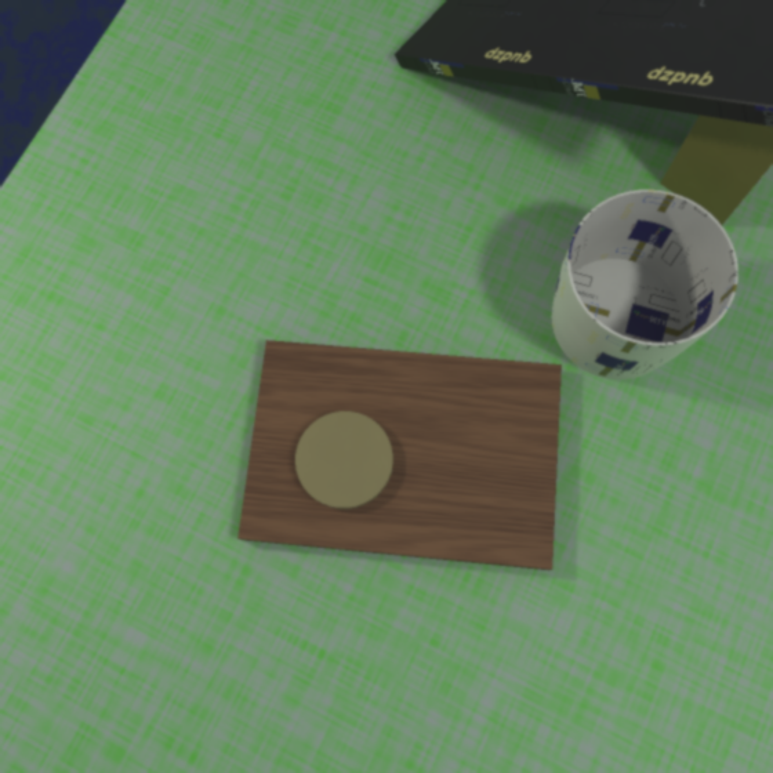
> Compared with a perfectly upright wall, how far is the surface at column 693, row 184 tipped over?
0°
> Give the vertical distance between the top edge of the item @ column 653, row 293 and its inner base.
7cm
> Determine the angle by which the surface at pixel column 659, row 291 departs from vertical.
90°
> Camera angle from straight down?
15°
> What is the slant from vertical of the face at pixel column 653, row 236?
4°
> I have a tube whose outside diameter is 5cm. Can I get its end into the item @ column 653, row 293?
yes
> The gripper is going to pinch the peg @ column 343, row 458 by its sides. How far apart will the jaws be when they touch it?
5cm
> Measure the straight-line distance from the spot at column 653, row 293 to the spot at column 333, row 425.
19cm
